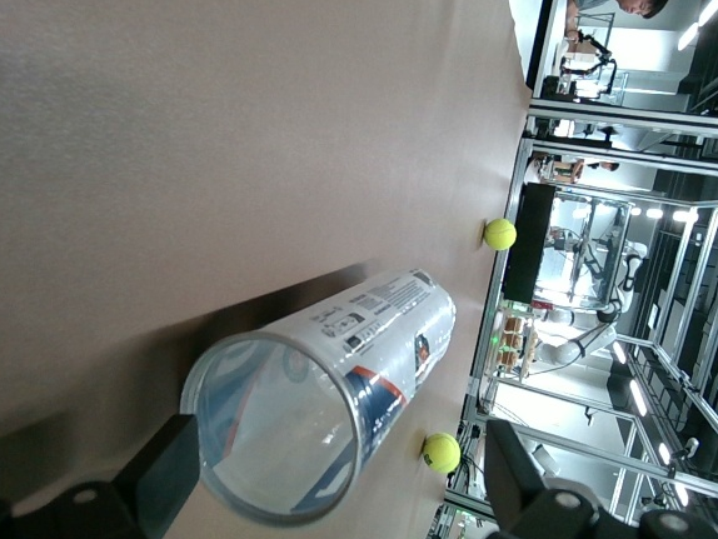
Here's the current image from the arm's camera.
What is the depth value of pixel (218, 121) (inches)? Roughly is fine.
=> 7 inches or so.
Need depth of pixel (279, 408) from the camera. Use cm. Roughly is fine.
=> 24 centimetres from the camera.
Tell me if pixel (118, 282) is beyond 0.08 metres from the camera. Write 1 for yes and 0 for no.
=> 1
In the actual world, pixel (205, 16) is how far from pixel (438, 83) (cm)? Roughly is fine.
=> Around 32 centimetres, point to point.
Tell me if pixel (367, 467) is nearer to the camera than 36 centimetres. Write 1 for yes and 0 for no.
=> 0
